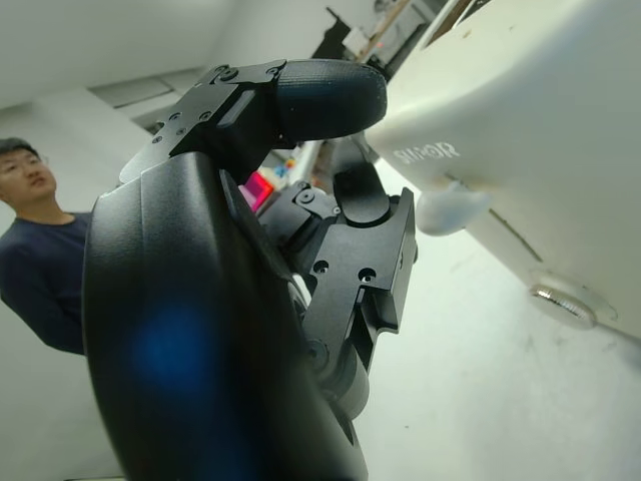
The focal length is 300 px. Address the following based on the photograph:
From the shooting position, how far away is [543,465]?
0.152 metres

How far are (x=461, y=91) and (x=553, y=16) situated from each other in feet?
0.082

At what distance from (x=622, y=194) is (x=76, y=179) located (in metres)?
2.705

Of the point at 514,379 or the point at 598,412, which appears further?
the point at 514,379

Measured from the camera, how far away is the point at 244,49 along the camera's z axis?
138.17 inches

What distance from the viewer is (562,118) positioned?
0.076 m

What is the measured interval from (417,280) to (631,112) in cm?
27.3

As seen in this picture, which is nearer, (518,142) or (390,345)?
(518,142)

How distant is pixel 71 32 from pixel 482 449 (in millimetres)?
3287

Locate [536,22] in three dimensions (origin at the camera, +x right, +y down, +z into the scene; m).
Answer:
(0.055, -0.052, 0.072)

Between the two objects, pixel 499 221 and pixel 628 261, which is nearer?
pixel 628 261

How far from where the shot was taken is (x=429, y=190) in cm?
14.3

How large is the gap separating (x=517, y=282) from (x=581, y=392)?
88mm

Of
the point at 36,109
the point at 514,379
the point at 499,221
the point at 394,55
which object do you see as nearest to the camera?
the point at 499,221

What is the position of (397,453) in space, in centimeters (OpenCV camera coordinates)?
(6.5, 16.8, 22.6)

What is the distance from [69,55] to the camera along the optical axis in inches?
91.46

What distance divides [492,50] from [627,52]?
0.031 m

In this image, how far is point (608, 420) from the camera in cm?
14.1

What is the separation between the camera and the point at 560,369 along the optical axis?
17.2 cm

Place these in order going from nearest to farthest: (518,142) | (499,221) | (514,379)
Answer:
(518,142) < (499,221) < (514,379)

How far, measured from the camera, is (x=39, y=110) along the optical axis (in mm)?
2243

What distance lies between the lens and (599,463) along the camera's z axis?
0.133m

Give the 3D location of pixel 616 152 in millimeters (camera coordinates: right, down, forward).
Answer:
(79, -21, 75)
